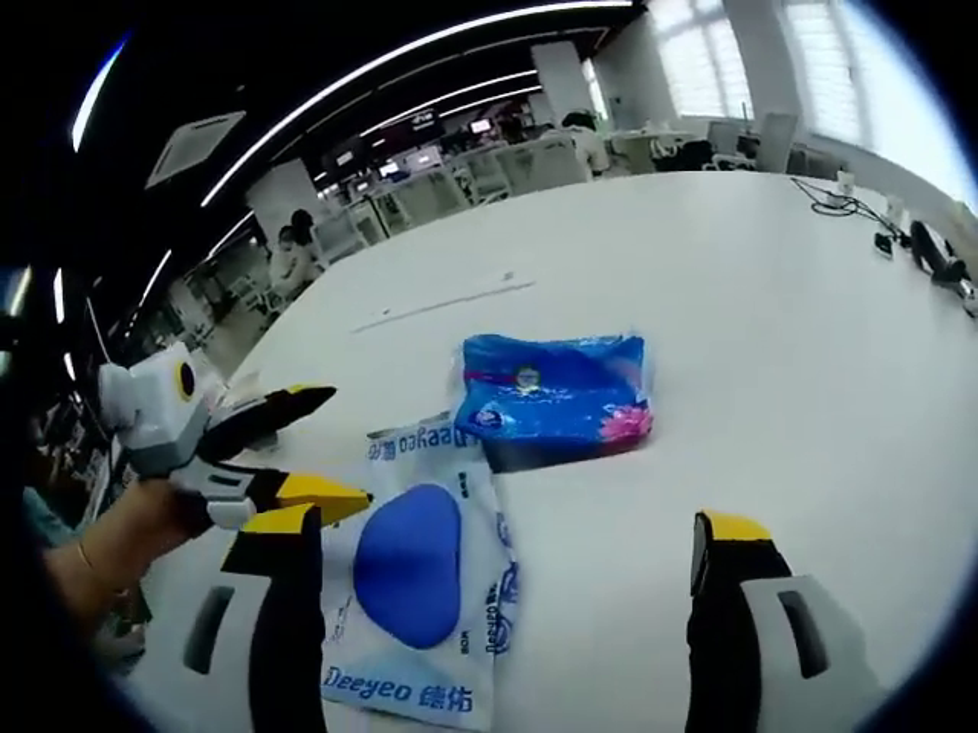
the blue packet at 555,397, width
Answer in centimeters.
8.7 cm.
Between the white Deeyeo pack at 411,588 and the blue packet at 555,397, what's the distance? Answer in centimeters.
16.0 cm.
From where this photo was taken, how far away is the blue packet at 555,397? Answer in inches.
8.8 in.
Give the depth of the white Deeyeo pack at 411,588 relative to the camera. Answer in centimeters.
15.5 cm.
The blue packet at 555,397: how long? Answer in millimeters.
130 mm.
